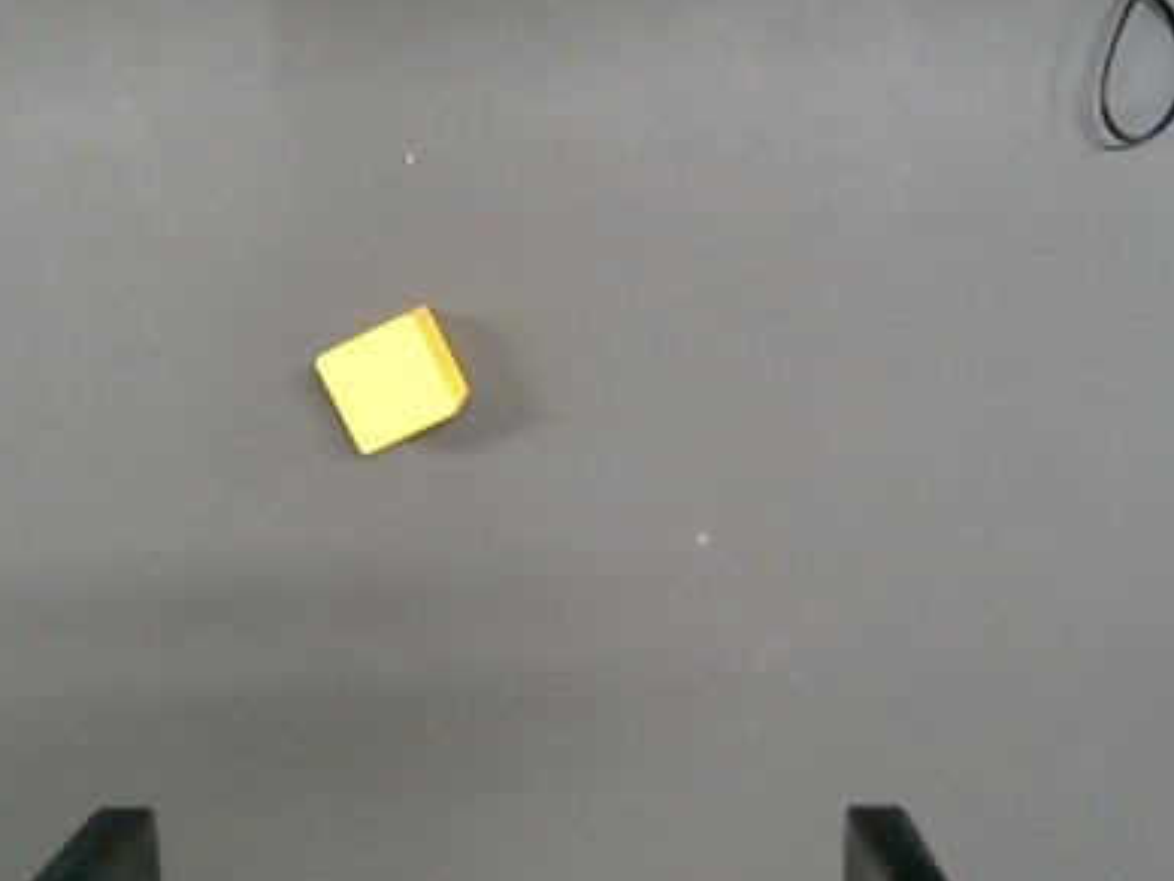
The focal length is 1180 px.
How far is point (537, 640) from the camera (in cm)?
60.4
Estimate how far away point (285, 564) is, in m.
0.600
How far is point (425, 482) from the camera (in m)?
0.590
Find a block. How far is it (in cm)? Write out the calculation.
Position in the image: (397, 382)
Endpoints: (341, 408), (449, 354)
Span in pixels = sqrt((449 - 341)^2 + (408 - 354)^2) = 121 px
Real span: about 5.5 cm
Depth = focal length * real span / span in pixels = 1180 * 5.5 / 121 = 53.6 cm
